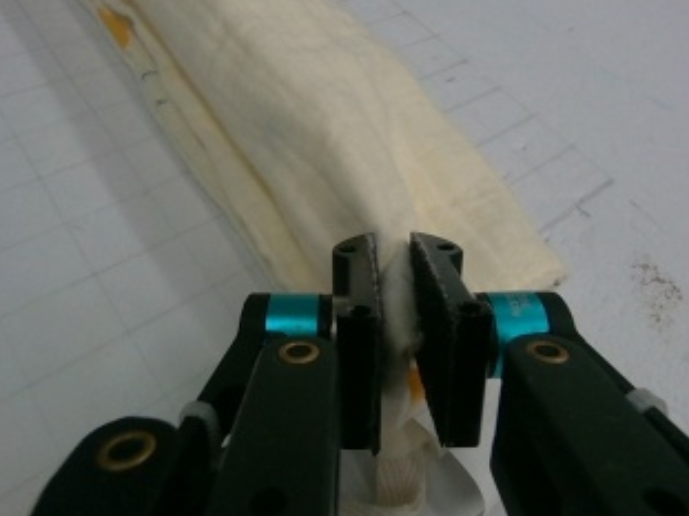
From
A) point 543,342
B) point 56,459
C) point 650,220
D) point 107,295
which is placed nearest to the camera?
point 543,342

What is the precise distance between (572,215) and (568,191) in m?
0.011

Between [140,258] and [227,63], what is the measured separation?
5.9cm

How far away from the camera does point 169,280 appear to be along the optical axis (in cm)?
12.8

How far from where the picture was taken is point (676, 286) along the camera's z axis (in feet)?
0.507

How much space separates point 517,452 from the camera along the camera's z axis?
0.223 feet

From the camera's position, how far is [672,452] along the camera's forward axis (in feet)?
0.164

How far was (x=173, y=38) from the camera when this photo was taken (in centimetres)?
15.1

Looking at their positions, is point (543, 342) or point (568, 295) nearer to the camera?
point (543, 342)

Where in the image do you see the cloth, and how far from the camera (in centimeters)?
(317, 116), 11.5 centimeters

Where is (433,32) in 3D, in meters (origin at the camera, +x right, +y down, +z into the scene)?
(0.039, -0.100, 0.213)

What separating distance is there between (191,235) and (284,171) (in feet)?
0.127

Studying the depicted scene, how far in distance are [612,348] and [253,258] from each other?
105 mm

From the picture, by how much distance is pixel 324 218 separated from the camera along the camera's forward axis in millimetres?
107

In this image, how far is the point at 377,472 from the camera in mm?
96

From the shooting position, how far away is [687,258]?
0.163 meters

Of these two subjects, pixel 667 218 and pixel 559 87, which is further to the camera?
pixel 559 87

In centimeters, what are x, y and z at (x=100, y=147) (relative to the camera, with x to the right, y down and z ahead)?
(-7.6, -3.4, 14.9)
